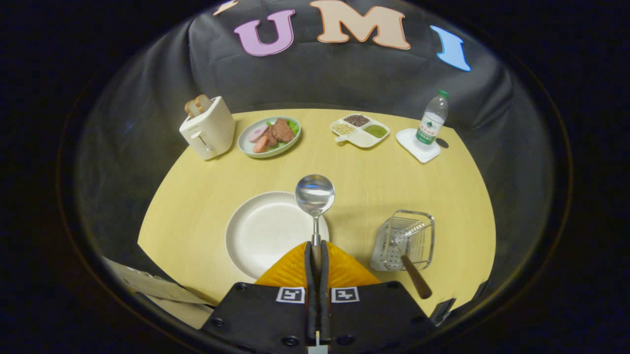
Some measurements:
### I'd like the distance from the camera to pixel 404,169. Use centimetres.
That's 38.3 cm.

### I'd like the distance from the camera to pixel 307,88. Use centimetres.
That's 59.5 cm.

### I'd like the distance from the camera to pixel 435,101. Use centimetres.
That's 28.4 cm.

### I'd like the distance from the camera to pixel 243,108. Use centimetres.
That's 74.3 cm.

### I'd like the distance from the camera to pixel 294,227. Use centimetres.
That's 30.8 cm.

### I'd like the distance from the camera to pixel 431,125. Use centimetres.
That's 32.7 cm.

